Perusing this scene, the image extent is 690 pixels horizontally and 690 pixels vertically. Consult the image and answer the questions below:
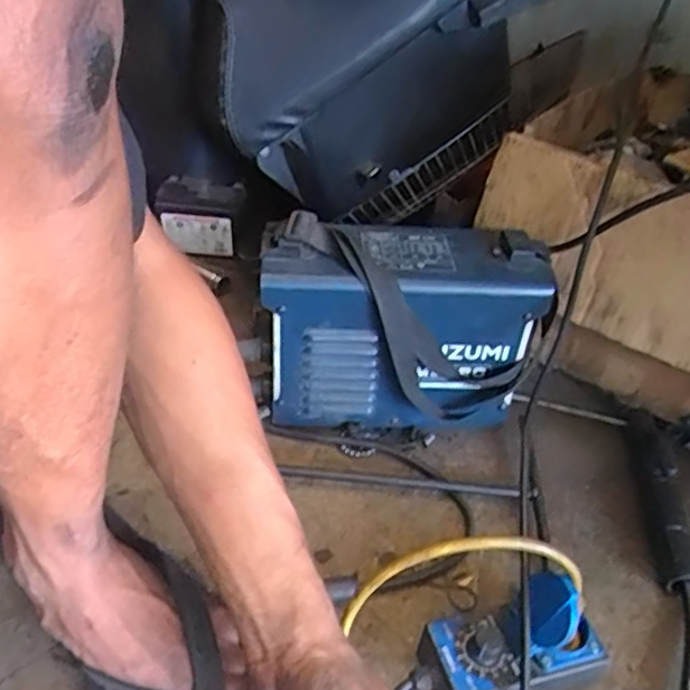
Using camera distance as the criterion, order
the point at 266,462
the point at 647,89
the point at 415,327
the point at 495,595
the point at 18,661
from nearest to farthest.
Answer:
the point at 266,462, the point at 18,661, the point at 495,595, the point at 415,327, the point at 647,89

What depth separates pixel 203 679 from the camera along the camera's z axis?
1.364 ft

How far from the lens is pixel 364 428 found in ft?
2.200

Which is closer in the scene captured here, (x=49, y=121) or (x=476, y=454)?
(x=49, y=121)

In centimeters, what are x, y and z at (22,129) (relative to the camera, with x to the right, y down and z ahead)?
(-8.0, -5.3, 16.8)

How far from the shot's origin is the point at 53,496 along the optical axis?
1.096ft

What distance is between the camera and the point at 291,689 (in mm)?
326

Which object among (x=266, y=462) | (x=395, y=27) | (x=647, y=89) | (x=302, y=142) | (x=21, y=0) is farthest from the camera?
(x=647, y=89)

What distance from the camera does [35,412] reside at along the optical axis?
0.884 feet

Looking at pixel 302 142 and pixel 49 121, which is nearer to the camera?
pixel 49 121

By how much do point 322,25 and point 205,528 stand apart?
65.0 cm

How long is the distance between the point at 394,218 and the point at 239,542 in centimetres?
43.4

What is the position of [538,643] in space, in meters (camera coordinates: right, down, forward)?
(0.131, 0.203, 0.442)

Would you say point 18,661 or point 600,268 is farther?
point 600,268

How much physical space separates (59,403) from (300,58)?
2.104 feet

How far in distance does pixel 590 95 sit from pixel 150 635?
2.716ft

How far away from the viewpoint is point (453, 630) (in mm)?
465

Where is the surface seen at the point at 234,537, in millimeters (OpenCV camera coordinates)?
(-61, 106, 360)

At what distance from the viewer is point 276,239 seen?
1.992 feet

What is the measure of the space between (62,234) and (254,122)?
0.632 meters

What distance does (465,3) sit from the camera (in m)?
0.806

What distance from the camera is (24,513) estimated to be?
1.163ft

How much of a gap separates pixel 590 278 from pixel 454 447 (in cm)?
21.3
